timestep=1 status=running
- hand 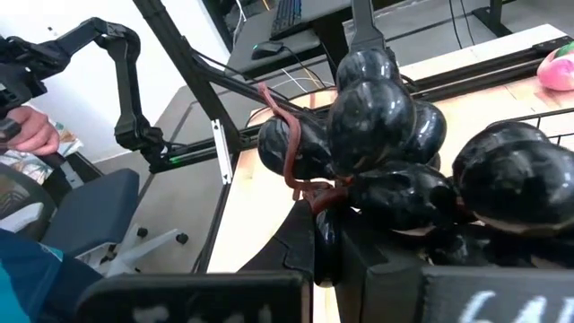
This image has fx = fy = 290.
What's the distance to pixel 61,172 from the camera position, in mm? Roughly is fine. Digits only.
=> 1585
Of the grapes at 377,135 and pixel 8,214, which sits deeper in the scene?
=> pixel 8,214
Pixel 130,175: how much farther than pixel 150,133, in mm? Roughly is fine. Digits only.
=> 746
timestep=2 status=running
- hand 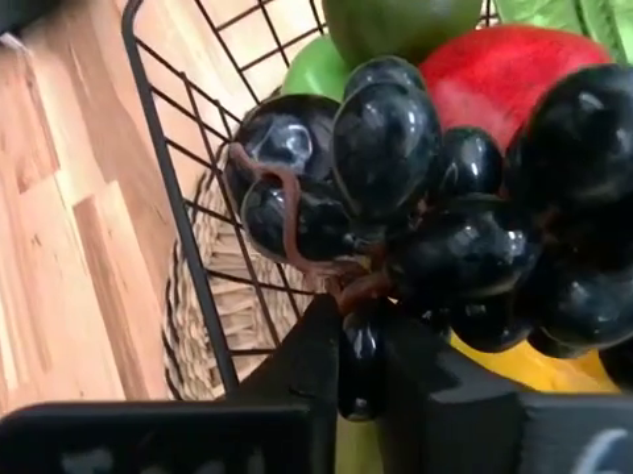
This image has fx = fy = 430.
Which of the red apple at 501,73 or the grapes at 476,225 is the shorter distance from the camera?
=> grapes
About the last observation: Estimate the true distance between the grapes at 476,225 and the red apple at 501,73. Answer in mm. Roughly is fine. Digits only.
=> 60
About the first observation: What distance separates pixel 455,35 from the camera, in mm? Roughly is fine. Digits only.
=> 2376
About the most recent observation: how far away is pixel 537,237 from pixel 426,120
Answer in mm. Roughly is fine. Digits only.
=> 33
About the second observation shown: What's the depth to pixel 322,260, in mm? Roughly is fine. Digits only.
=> 116
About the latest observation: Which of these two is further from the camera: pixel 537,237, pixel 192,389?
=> pixel 192,389
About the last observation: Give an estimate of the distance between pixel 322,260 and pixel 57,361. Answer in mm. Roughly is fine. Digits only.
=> 272
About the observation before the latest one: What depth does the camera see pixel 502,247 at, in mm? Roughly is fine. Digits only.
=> 85
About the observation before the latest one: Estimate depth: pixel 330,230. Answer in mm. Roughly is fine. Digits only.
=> 85
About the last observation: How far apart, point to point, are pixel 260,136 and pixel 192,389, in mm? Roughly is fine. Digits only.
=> 178
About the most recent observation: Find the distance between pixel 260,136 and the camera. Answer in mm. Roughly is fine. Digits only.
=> 156
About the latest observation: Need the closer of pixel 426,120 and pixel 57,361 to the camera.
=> pixel 426,120
